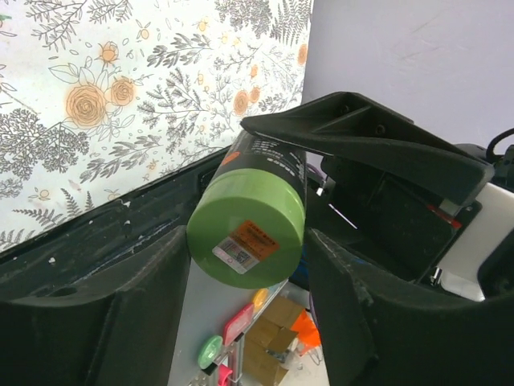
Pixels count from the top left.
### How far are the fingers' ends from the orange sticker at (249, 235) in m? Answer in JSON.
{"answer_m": 0.023}

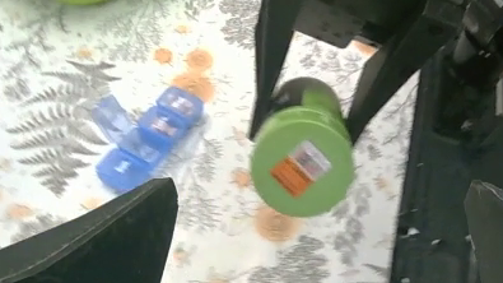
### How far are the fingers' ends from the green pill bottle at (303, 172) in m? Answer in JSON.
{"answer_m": 0.085}

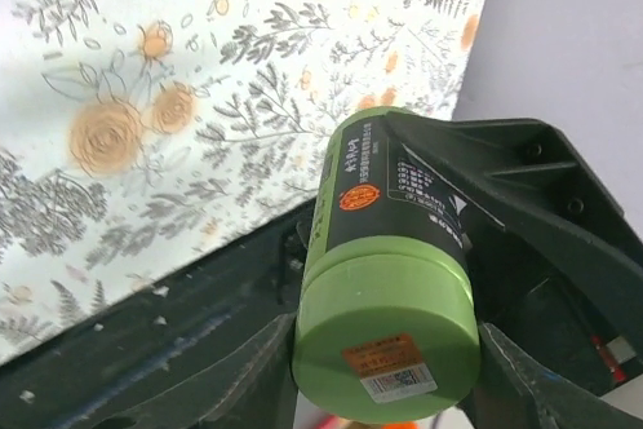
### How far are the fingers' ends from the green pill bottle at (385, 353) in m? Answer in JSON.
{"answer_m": 0.024}

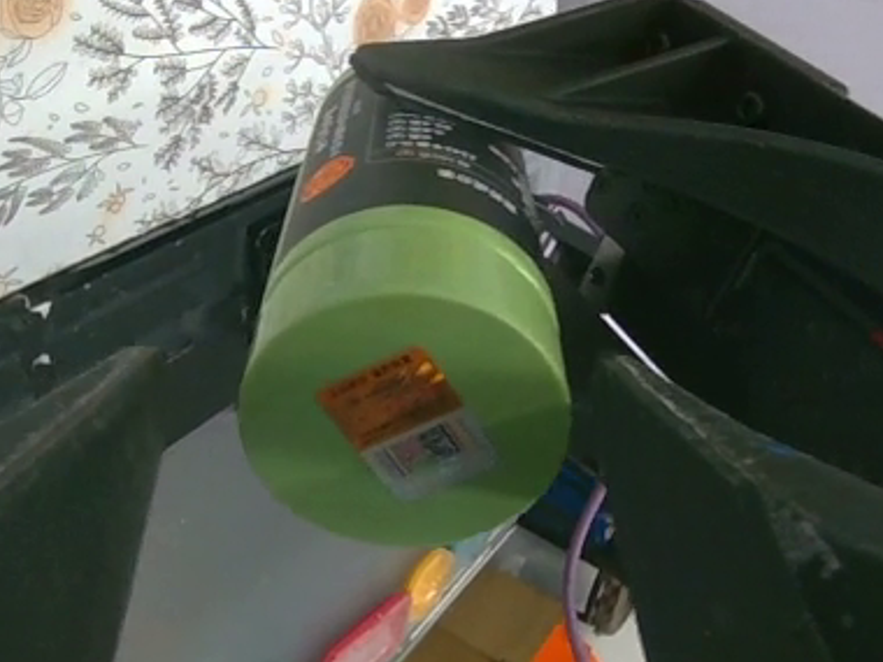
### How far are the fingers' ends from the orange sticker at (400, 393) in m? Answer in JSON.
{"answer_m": 0.020}

